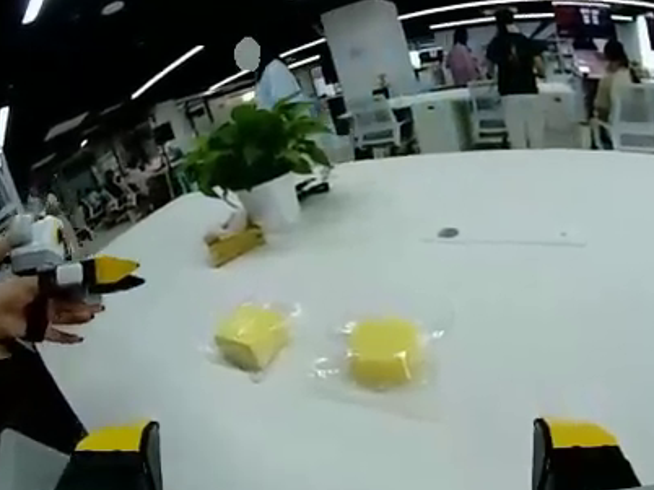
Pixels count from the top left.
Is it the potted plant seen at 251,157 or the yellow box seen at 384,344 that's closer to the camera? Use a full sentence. The potted plant seen at 251,157 and the yellow box seen at 384,344 differ in depth, and the closer of them is the yellow box.
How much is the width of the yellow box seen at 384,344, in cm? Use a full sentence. The width of the yellow box seen at 384,344 is 7.8 centimeters.
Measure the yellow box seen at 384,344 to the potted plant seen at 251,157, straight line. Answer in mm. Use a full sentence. Taking depth into account, the yellow box seen at 384,344 and the potted plant seen at 251,157 are 523 millimeters apart.
